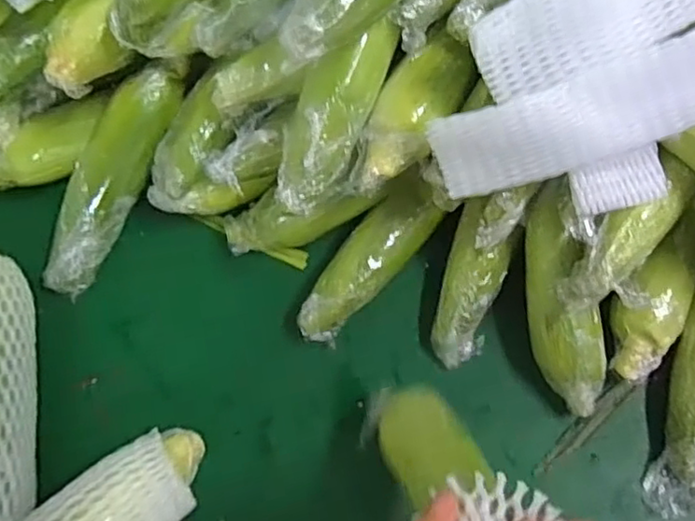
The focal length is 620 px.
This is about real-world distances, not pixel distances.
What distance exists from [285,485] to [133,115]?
32.2cm

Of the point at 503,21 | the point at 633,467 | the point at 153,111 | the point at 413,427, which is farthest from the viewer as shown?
the point at 153,111

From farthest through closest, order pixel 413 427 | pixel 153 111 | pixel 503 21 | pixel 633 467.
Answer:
pixel 153 111, pixel 633 467, pixel 413 427, pixel 503 21

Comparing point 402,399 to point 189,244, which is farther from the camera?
point 189,244

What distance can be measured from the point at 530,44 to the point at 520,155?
0.074m

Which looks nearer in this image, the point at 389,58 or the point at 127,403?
the point at 389,58

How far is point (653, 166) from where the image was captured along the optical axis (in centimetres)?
41.4

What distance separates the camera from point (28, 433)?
1.731 ft

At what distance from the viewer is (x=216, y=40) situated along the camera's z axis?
474 mm

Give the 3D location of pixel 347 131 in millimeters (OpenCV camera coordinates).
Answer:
(2, -95, 442)

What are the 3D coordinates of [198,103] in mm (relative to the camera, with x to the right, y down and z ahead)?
(-119, -132, 521)

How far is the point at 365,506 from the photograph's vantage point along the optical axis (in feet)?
1.683

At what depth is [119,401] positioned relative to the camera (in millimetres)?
555

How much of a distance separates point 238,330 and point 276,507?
139 mm

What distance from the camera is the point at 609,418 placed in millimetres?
507

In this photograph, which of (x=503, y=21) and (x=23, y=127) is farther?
(x=23, y=127)

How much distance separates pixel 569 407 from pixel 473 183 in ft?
0.675

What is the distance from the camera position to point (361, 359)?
0.547m

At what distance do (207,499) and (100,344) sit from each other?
0.512ft

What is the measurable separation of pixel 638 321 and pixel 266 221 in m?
0.316

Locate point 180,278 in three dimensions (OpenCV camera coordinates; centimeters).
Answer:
(-13.9, 1.0, 57.9)

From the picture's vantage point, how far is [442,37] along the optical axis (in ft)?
1.484

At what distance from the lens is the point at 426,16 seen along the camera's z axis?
1.378ft
